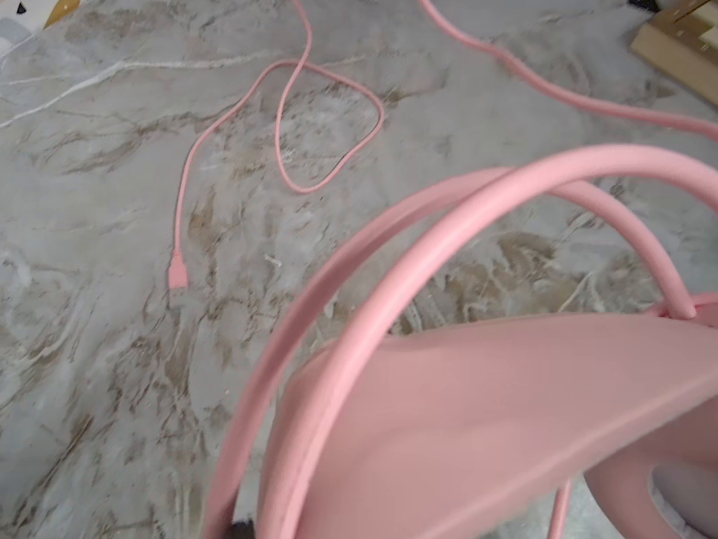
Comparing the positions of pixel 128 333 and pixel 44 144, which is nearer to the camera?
pixel 128 333

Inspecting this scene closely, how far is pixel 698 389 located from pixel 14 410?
1.251 ft

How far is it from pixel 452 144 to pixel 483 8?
0.201 m

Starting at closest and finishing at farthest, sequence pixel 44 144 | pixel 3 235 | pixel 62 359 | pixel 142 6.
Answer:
1. pixel 62 359
2. pixel 3 235
3. pixel 44 144
4. pixel 142 6

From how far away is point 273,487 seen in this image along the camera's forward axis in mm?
71

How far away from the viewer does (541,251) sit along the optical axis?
1.374 ft

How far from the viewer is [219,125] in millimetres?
448

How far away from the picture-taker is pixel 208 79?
476mm

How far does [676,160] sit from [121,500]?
1.078 ft

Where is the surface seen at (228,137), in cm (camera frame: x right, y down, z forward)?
(-13.0, -12.0, 44.2)

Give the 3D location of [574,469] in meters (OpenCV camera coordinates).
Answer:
(0.031, 0.028, 0.076)

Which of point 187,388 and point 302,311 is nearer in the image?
point 302,311

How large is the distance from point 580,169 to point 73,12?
63.4cm

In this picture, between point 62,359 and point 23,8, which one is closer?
point 62,359

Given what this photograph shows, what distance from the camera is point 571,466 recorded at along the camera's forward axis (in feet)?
0.247

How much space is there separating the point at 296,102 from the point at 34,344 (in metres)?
0.320

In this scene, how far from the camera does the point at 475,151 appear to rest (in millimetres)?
465

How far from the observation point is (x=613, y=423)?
80mm

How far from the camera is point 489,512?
6.8cm

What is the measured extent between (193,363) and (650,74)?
526 mm

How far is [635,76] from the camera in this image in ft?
1.760

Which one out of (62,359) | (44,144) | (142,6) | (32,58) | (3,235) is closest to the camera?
(62,359)

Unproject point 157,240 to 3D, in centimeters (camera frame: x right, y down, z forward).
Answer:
(-17.6, -2.3, 37.9)
